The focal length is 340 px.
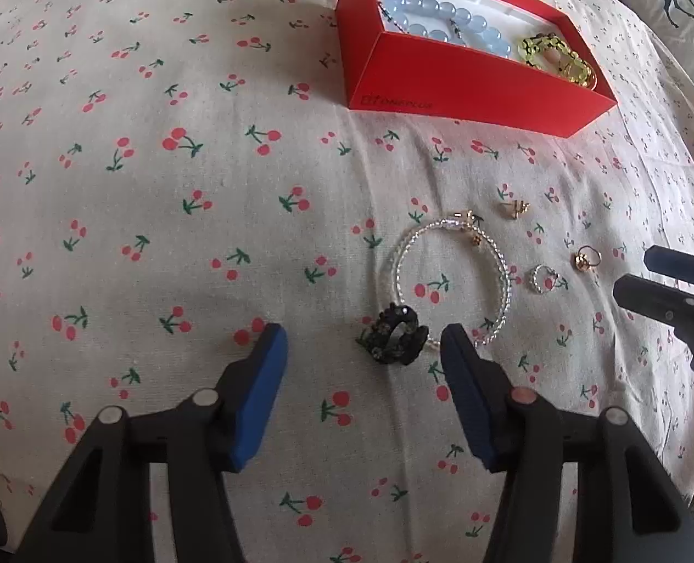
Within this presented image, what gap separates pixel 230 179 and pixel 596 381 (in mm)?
216

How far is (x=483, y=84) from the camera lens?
142 millimetres

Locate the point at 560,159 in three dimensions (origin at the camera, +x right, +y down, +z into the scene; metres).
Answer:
(0.146, -0.080, 0.186)

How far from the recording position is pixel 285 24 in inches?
6.08

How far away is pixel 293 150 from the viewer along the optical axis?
137 mm

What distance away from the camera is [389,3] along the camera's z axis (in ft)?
0.426

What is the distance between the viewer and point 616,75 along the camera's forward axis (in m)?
0.265

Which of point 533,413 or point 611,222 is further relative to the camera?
point 611,222

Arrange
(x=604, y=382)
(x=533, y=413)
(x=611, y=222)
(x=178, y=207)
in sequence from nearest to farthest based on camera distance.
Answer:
(x=533, y=413)
(x=178, y=207)
(x=604, y=382)
(x=611, y=222)

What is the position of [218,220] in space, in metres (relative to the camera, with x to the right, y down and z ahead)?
(-0.051, -0.023, 0.125)

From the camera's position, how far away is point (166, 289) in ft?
0.378

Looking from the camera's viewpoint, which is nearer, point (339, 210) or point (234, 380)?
point (234, 380)

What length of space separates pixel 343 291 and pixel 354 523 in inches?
3.74

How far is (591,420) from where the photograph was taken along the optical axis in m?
0.066

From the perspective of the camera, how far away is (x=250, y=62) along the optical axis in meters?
0.143

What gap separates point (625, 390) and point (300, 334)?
19.2 cm

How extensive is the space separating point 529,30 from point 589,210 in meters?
0.139

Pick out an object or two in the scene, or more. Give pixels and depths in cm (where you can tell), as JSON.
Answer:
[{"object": "black beaded ring", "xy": [394, 333]}, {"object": "cherry-print bedsheet", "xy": [157, 177], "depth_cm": 12.0}, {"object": "clear beaded bracelet", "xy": [451, 281]}]
